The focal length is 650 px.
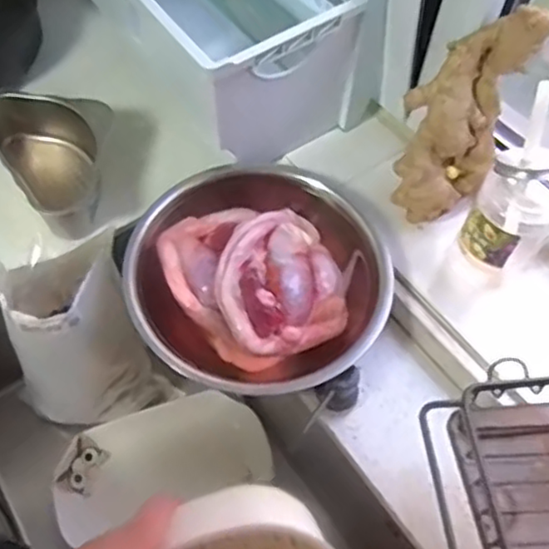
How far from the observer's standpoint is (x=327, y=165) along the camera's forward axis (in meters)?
0.897

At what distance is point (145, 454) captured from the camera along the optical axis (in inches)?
33.39

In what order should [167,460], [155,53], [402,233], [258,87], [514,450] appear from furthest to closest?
[155,53] → [167,460] → [402,233] → [258,87] → [514,450]

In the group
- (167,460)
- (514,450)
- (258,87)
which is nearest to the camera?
(514,450)

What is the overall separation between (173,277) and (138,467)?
0.983 ft

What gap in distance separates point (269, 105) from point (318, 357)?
0.269 metres

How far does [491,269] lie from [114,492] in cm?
52.2

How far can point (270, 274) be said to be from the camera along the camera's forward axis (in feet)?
2.143

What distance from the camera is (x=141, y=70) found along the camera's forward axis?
39.28 inches

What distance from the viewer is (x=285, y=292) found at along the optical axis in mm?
650

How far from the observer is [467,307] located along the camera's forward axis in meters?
0.725

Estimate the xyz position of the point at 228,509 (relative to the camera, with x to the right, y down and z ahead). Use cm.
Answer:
(-3.9, 18.8, 54.0)

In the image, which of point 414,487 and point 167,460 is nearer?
point 414,487

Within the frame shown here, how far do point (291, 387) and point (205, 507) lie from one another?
128 mm

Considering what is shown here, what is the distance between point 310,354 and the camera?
2.205ft

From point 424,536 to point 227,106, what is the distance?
441 millimetres

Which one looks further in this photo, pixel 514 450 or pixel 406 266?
pixel 406 266

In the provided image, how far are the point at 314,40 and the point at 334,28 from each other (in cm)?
2.5

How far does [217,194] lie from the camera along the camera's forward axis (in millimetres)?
732

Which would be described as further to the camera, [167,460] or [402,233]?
[167,460]

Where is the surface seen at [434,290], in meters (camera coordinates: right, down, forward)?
(0.166, 0.015, 0.724)

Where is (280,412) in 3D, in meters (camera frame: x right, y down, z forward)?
(0.004, 0.160, 0.790)

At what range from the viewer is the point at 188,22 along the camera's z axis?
941 mm
